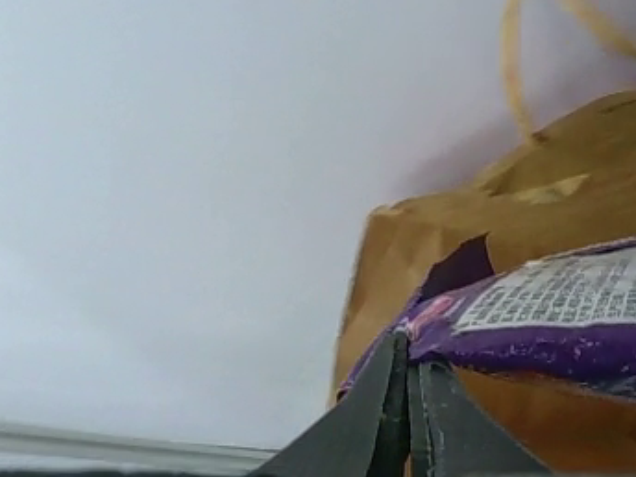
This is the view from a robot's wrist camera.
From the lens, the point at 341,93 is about 317 mm away.
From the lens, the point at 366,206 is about 403 mm away.
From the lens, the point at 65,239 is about 462 mm away.
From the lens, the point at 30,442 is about 936 mm away.
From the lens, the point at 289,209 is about 412 mm away.
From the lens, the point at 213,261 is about 479 mm away.
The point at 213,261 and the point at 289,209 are 90 mm apart.
